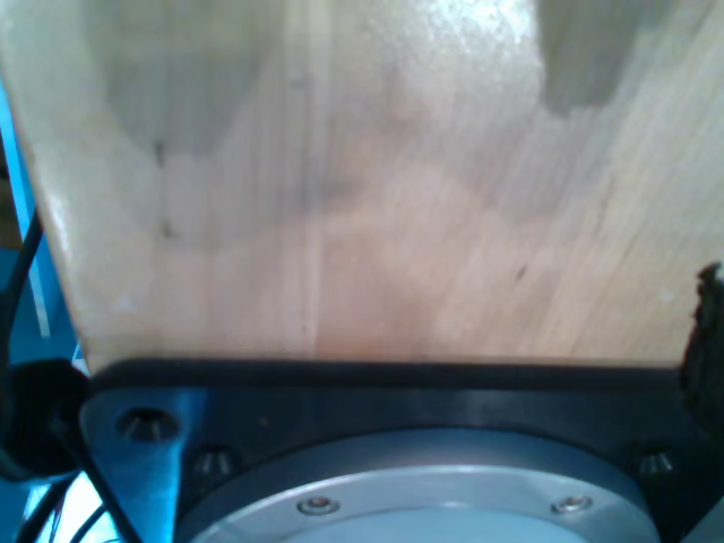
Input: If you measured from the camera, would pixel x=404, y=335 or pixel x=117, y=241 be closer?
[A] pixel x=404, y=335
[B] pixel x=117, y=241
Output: B
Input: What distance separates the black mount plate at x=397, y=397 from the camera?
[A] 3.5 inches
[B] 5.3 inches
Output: B
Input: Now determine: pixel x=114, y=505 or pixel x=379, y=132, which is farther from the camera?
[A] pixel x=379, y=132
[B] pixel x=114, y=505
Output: B
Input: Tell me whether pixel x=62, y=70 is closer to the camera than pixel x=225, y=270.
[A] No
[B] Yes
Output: B
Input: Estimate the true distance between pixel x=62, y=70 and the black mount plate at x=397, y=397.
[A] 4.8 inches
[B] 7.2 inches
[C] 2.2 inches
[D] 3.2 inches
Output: D
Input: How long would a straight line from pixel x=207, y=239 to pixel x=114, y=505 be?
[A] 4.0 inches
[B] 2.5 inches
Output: B
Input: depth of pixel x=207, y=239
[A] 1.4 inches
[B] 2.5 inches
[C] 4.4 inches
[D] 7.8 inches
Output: C
